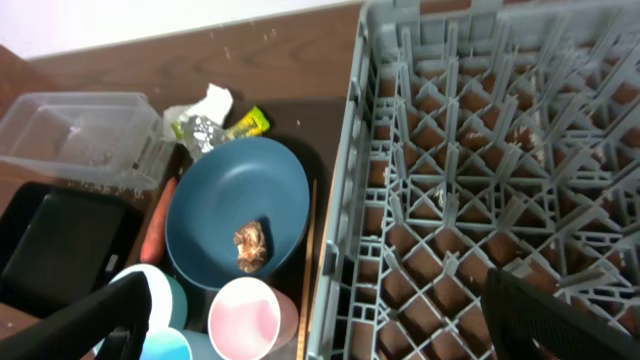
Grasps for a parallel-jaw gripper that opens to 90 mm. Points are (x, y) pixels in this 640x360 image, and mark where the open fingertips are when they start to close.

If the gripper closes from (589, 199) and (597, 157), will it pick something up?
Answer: No

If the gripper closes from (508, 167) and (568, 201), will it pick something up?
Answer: No

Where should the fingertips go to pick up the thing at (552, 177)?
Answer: [[545, 163], [584, 181]]

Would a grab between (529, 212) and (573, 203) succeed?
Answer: No

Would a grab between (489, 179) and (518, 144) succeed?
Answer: Yes

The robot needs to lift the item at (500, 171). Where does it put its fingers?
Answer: [[488, 167], [528, 158]]

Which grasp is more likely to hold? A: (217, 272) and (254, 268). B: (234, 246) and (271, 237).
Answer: B

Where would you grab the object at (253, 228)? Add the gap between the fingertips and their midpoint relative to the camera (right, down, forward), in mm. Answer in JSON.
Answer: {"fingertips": [[226, 246], [282, 242]], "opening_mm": 81, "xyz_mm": [-82, 86, 420]}

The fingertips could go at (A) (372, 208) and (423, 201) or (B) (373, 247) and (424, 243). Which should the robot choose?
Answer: A

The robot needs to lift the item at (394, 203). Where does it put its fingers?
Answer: [[386, 208], [409, 205]]

